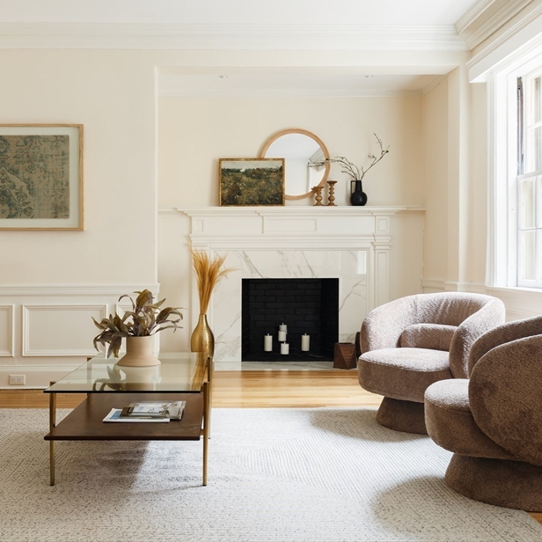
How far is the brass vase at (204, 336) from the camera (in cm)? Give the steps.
Edges: (206, 314), (205, 356)
True span ≈ 37.0 cm
Span in pixels = √((206 - 205)² + (356 - 314)²) = 42 px
Focal length ≈ 600 px
Depth = focal length × true span / span in pixels = 600 × 37.0 / 42 = 528.6 cm
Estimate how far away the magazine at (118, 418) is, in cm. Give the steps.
Edges: (104, 417), (169, 418)
True span ≈ 28.9 cm
Span in pixels = √((169 - 104)² + (418 - 417)²) = 65 px
Depth = focal length × true span / span in pixels = 600 × 28.9 / 65 = 266.8 cm
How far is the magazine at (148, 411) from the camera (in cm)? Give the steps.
Edges: (121, 410), (183, 410)
True span ≈ 28.4 cm
Span in pixels = 183 - 121 = 62 px
Depth = focal length × true span / span in pixels = 600 × 28.4 / 62 = 274.8 cm
